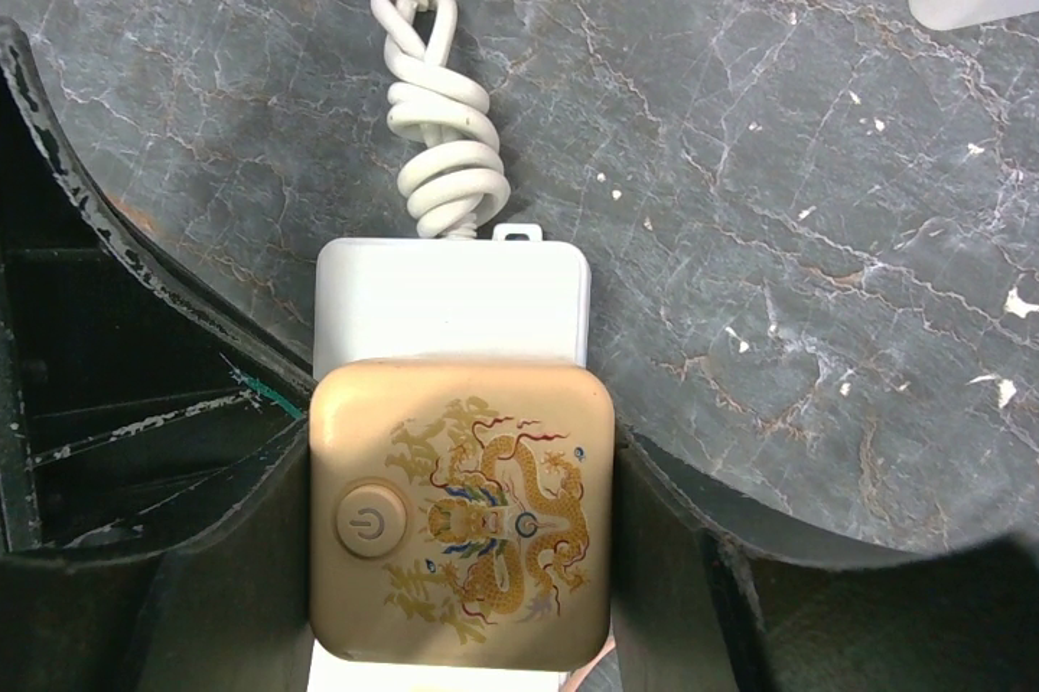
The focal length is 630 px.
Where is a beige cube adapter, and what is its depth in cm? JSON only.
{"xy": [463, 446], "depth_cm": 11.1}
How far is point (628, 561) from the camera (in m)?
0.113
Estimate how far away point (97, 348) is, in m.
0.124
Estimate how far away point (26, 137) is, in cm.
10.0
